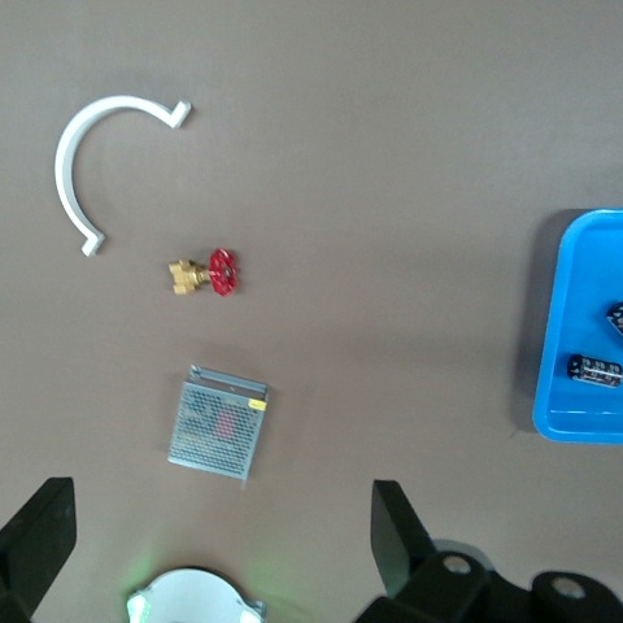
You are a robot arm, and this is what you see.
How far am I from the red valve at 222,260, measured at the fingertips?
Looks like 402 millimetres.
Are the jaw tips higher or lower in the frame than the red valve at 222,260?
In the frame, the jaw tips appear lower than the red valve at 222,260.
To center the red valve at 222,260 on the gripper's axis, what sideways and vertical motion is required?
It's 25 millimetres to the left and 90 millimetres up.
